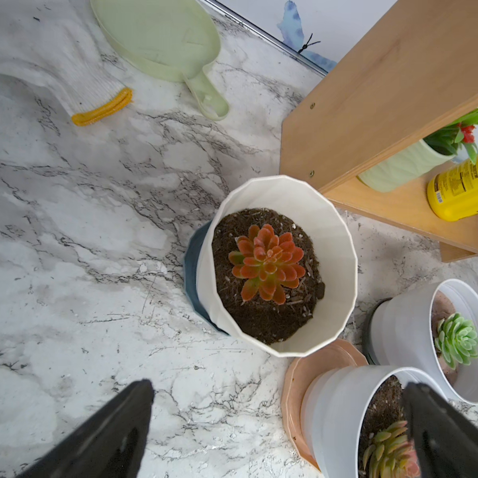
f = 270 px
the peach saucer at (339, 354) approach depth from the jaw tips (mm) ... 189
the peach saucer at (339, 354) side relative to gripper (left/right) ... right
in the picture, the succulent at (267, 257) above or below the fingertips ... above
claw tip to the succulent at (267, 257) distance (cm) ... 13.5
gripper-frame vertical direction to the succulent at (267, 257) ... down
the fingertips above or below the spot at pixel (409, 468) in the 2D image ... above
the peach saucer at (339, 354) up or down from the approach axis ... down
